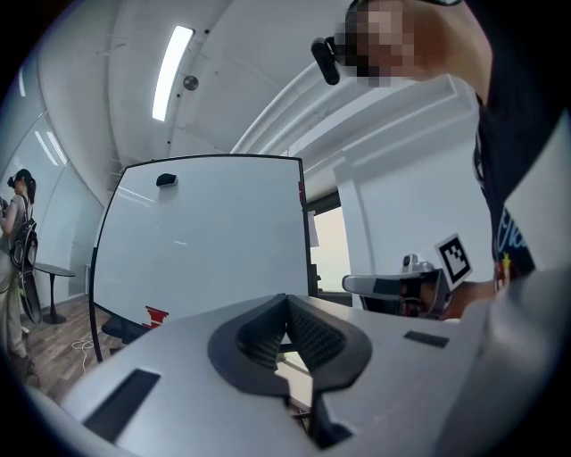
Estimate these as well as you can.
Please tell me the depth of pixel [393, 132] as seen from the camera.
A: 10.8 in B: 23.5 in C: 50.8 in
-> B
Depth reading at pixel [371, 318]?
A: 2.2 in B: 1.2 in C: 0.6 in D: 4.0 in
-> A
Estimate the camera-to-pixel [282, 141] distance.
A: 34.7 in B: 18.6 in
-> A
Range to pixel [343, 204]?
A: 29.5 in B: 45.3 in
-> A
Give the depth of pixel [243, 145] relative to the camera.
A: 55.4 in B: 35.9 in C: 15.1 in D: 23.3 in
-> B
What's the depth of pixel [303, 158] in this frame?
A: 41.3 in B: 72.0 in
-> A
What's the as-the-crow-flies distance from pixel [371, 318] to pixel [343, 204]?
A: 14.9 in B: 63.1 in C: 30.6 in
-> C
